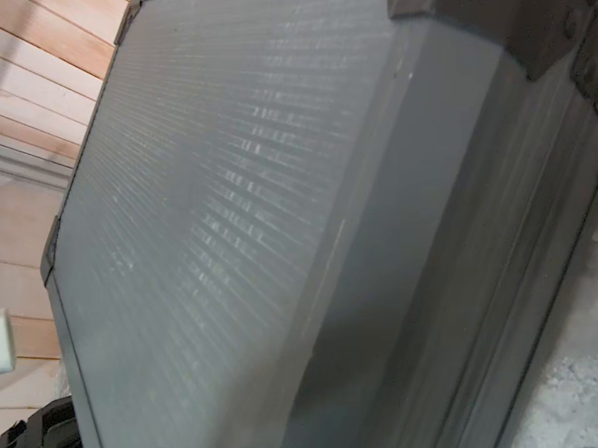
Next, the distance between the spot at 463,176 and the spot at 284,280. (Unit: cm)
4.5 cm
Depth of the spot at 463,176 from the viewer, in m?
0.078 m
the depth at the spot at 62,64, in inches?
21.2 in
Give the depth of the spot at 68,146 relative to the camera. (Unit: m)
0.708 m
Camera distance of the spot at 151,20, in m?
0.277 m
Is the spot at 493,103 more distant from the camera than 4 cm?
yes
